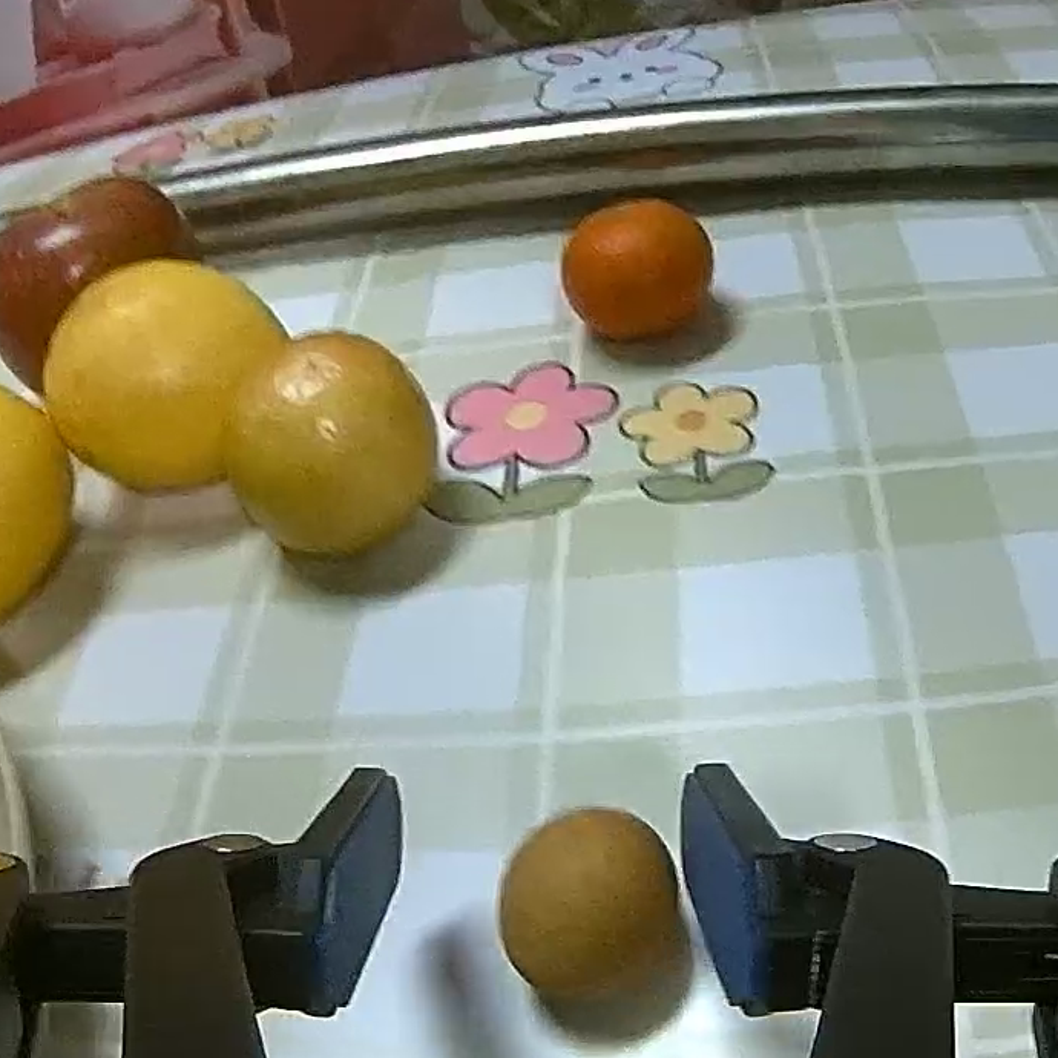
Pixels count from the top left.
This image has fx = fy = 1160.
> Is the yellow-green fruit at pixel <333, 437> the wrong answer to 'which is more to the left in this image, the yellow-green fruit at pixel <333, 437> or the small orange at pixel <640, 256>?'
No
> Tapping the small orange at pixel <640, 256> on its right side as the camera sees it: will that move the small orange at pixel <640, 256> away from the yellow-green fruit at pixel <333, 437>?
No
